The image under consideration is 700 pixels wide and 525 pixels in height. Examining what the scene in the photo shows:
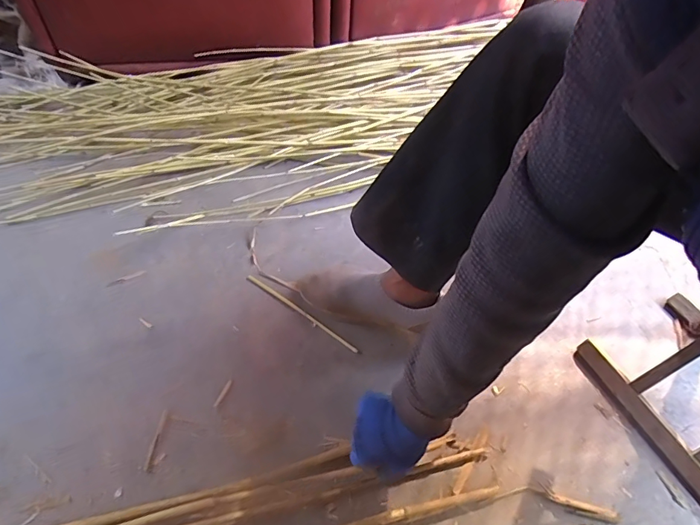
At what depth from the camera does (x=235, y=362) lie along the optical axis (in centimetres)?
69.8

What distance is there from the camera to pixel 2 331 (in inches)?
27.64

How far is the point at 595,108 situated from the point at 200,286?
0.68 meters

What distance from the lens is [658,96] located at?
0.627ft

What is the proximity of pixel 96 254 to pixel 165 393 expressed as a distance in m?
0.33

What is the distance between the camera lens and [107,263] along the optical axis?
0.81 meters

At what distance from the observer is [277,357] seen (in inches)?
27.93

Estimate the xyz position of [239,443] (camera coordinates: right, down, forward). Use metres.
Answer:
(-0.155, 0.255, 0.622)

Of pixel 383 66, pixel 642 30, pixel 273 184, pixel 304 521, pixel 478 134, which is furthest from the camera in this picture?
pixel 383 66

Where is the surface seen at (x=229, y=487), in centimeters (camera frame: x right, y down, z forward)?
(-15.6, 29.3, 57.5)

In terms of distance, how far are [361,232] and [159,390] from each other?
38.3 centimetres

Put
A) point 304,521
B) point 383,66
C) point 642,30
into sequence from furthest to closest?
point 383,66, point 304,521, point 642,30

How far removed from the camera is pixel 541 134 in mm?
320

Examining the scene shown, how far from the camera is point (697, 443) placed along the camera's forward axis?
663mm

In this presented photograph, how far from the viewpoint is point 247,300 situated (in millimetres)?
775

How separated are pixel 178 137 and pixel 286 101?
0.27m

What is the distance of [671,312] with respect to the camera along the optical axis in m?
0.79

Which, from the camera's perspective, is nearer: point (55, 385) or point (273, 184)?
point (55, 385)

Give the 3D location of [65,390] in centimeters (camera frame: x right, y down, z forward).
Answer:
(-41.9, 18.9, 65.3)

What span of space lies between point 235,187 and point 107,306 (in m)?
0.33

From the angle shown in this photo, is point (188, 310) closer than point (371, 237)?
No

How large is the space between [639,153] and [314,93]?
35.66 inches

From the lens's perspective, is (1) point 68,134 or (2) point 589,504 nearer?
(2) point 589,504
